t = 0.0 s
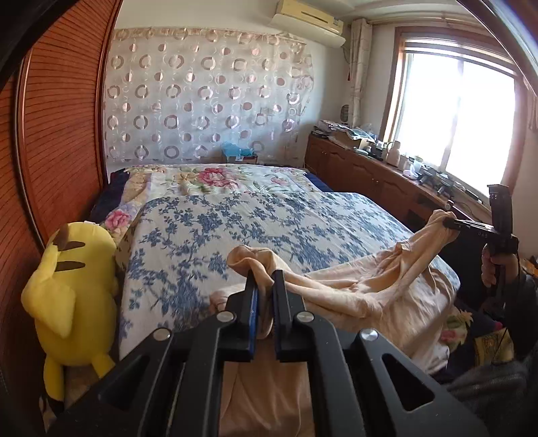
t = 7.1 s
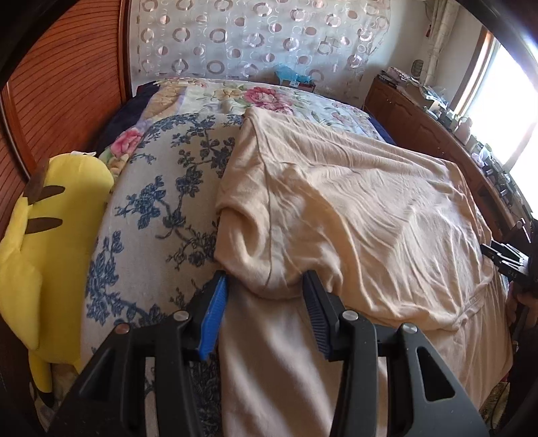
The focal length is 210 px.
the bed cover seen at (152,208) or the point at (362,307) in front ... The point at (362,307).
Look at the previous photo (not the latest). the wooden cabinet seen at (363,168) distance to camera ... 1.66 m.
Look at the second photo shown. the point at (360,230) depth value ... 0.17 m.
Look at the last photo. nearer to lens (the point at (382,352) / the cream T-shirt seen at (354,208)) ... The point at (382,352).
